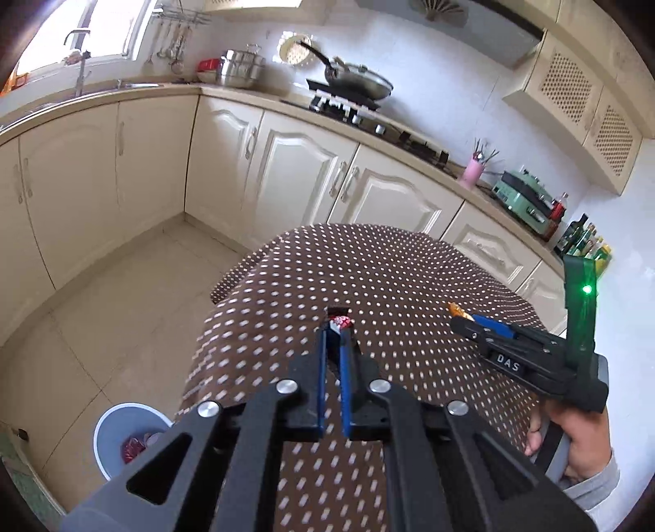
Please identify which of the point at (x=242, y=83) and the floor at (x=123, y=295) is nearest the camera.
Answer:
the floor at (x=123, y=295)
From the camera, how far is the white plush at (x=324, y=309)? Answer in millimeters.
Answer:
I can't spot any white plush.
